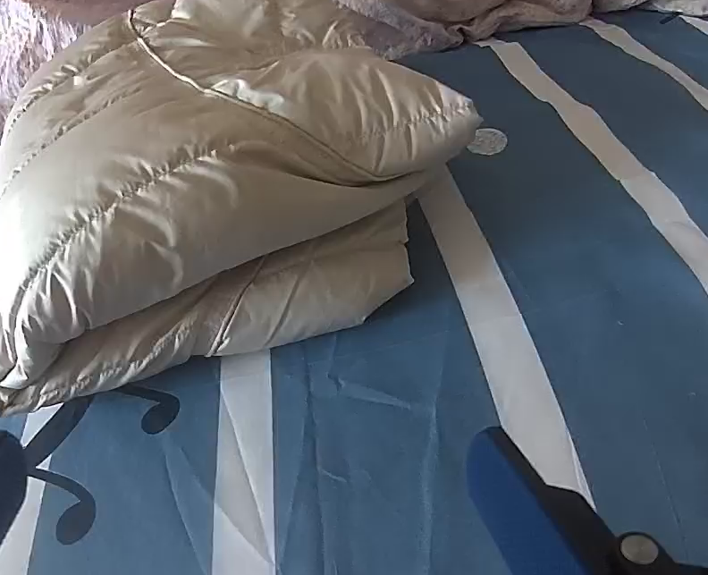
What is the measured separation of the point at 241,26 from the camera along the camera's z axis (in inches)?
13.48

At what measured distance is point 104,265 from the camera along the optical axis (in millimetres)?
226

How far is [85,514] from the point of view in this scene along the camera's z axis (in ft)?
0.77

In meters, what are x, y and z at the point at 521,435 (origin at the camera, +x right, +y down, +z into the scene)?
(0.074, 0.063, 0.225)

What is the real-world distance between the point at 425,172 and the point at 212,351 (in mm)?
145

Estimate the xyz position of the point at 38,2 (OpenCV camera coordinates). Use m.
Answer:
(-0.319, -0.309, 0.454)

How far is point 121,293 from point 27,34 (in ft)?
1.39

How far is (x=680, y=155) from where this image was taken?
33.0 centimetres

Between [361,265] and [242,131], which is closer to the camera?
[242,131]

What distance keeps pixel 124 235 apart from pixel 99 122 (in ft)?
0.28

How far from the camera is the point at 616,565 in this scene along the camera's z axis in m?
0.07

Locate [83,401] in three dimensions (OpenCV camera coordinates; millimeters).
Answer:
(-157, 68, 290)

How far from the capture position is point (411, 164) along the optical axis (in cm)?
26.8

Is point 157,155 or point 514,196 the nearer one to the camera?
point 157,155

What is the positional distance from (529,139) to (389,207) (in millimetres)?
157

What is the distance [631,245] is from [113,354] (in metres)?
0.29

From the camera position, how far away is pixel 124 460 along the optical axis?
256 mm

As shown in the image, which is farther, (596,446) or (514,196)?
(514,196)

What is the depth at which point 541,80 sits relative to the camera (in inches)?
17.25

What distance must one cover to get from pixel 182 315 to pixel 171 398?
2.02 inches

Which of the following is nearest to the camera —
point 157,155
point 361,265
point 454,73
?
point 157,155

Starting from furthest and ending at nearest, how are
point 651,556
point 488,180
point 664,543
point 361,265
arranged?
point 488,180 → point 361,265 → point 664,543 → point 651,556

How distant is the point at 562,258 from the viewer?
0.29 m
